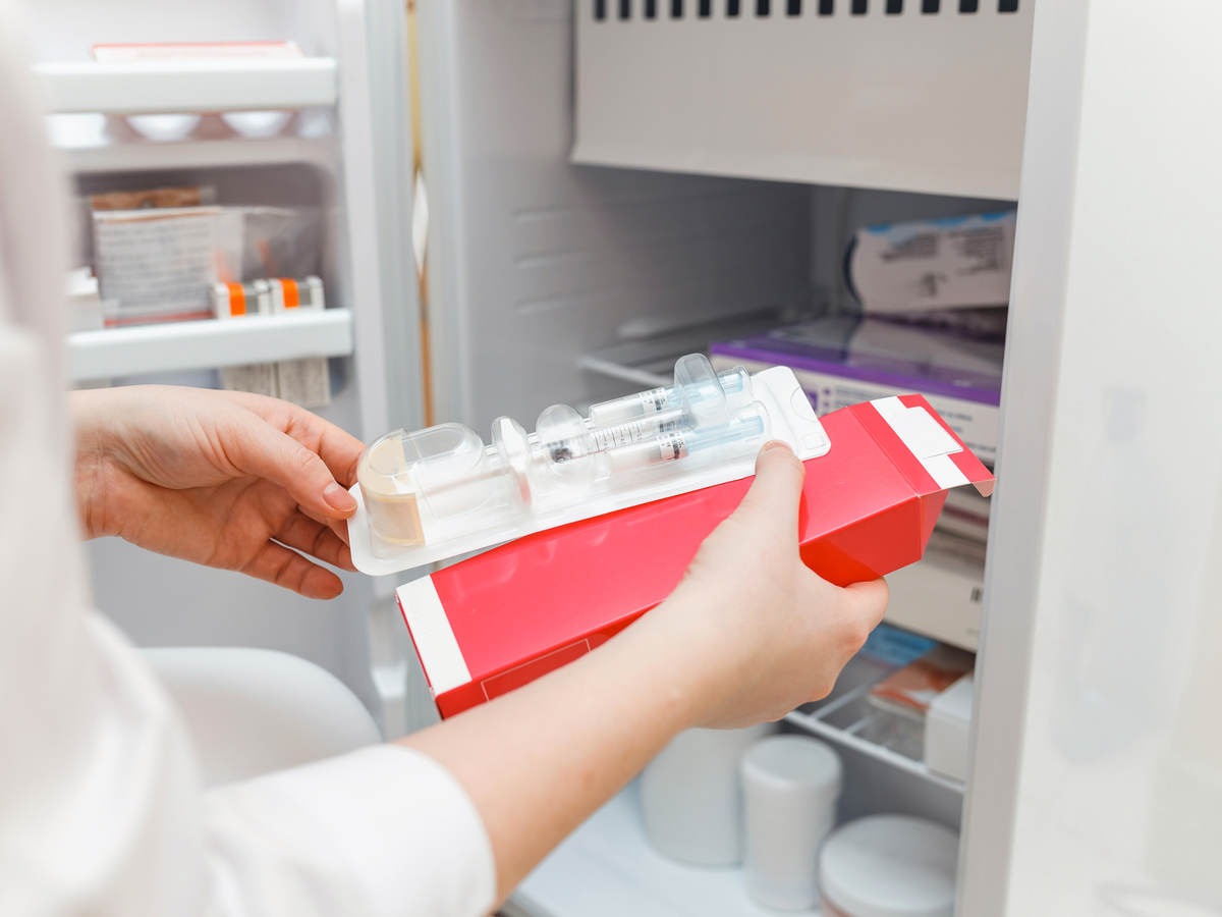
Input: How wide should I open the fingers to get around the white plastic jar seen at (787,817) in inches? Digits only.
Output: 1.9
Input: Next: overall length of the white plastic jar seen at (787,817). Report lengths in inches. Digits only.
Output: 3.6
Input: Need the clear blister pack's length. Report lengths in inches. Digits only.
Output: 6.7
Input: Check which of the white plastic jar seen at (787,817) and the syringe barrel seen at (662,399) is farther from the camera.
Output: white plastic jar
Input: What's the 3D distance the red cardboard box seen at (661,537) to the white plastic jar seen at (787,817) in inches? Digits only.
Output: 13.4
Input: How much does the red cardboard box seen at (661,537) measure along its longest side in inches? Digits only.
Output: 7.9
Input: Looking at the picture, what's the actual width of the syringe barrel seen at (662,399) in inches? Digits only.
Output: 0.3
